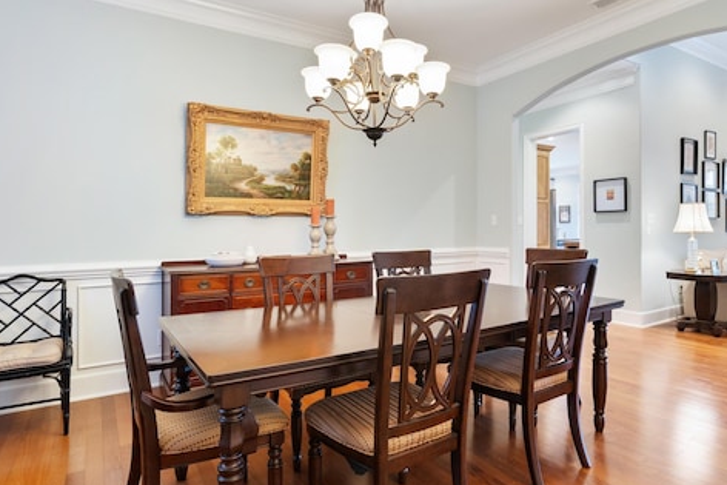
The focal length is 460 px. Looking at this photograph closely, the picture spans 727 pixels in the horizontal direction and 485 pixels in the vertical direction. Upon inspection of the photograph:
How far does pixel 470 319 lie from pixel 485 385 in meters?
0.67

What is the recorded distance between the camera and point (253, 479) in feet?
7.10

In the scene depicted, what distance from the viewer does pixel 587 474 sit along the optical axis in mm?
2086

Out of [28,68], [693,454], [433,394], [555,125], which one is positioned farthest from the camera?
[555,125]

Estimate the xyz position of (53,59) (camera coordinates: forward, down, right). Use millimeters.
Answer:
(3026, -1193, -1998)

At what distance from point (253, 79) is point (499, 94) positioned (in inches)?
96.8

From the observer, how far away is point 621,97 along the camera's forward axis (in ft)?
16.2

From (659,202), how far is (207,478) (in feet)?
16.9

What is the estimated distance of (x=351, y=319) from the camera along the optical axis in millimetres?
2107

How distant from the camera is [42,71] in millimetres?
3001

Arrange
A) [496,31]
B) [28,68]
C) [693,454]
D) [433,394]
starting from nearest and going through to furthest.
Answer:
1. [433,394]
2. [693,454]
3. [28,68]
4. [496,31]

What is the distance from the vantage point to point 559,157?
10.9 metres

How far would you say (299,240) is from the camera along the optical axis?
3893 mm

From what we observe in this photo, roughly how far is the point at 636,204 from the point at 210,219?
4.35 m

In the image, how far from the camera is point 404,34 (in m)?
3.89

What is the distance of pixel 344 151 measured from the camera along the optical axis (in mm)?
4079

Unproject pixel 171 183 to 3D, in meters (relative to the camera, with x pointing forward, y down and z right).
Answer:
(3.41, -0.43, -1.39)

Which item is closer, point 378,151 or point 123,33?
point 123,33

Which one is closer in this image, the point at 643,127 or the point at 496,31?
the point at 496,31

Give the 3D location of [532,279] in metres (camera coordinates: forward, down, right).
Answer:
(2.07, 0.17, 0.78)

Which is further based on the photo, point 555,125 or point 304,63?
point 555,125

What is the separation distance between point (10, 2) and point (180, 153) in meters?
1.31

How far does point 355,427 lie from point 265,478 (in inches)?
31.5
